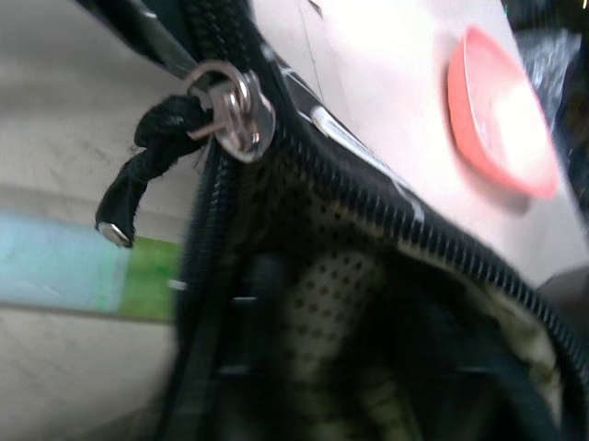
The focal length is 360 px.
Could you work out the distance between the surface at x=106, y=335 and the surface at x=60, y=325? 1.4 centimetres
Now determine: the surface at x=494, y=267 or the surface at x=60, y=325, which is farther from the camera? the surface at x=60, y=325
Tell me the distance from the camera to the surface at x=236, y=285. 6.7 centimetres
How far away does the surface at x=106, y=335 sit from the point where this was shot? 11.9 centimetres
What's the straight distance from the surface at x=236, y=285 over to the surface at x=102, y=380? 8.1 centimetres
how far away is the surface at x=370, y=220 from the camera in this shot 6.3 centimetres
